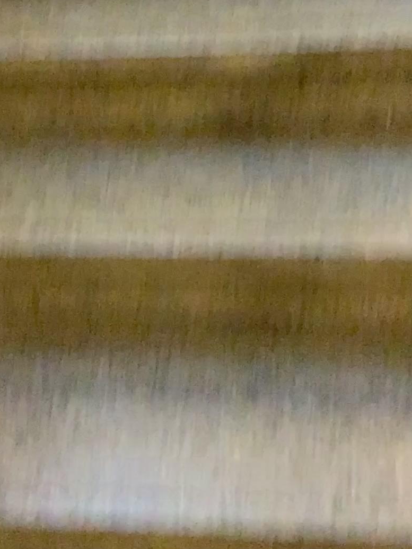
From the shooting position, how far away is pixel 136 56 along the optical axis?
130cm

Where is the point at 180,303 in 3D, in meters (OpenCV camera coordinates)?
(-0.04, 0.04, 1.22)

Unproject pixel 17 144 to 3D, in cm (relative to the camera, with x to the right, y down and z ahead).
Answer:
(-32, -22, 142)

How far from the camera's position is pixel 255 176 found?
1299mm

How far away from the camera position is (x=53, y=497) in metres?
1.03

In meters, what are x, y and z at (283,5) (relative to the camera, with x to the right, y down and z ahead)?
(0.13, -0.46, 1.41)

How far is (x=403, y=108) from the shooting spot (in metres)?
1.30

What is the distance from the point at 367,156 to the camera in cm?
132

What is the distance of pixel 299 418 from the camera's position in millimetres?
1107

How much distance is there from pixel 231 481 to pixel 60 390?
0.28 m

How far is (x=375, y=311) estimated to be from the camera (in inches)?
46.9

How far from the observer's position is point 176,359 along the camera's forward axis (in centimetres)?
121

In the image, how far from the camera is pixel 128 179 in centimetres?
131
